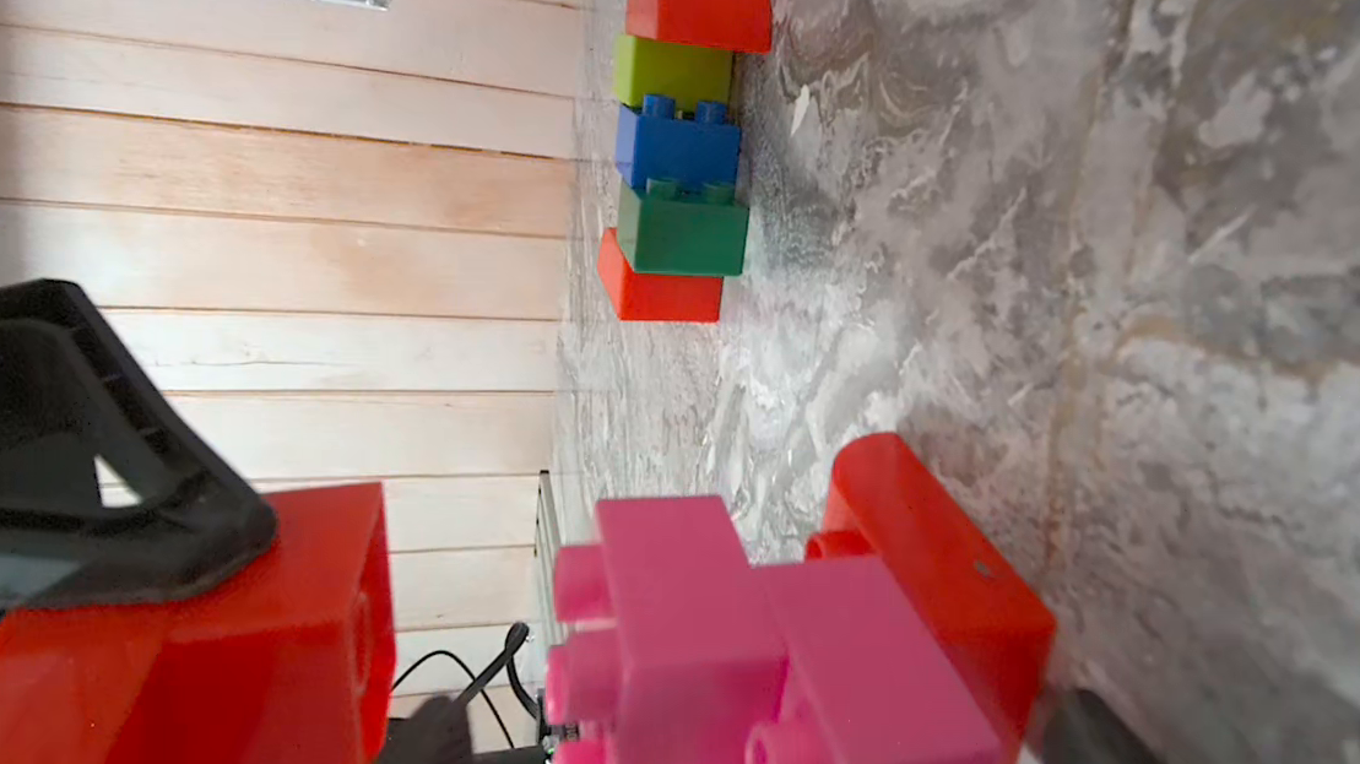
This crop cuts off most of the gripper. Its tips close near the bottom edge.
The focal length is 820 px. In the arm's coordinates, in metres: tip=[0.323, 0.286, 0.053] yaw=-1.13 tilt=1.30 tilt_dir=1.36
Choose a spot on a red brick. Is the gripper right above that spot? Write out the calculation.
Red brick: at (935, 569)
Going straight down, the gripper lands at: (769, 742)
Gap right in the picture: about -0.011 m (as if seen from straight overhead; perspective puts the point's pixel right of the landing spot)
Gap up in the picture: about 0.015 m
Picture right, in the arm's axes = (cos(yaw), sin(yaw)) = (cos(-1.13), sin(-1.13)) = (0.427, -0.904)
Picture up, in the arm's axes = (-sin(yaw), cos(yaw)) = (0.904, 0.427)
Move = gap right * picture right + gap up * picture up = -0.011 * (0.427, -0.904) + 0.015 * (0.904, 0.427) = (0.009, 0.016) m
Target = tip + move = (0.323, 0.286) + (0.009, 0.016) = (0.332, 0.302) m
Length of the move = sqrt(0.009^2 + 0.016^2) = 0.018 m
Lined up (within 0.02 m)? 0.018 < 0.02, so yes
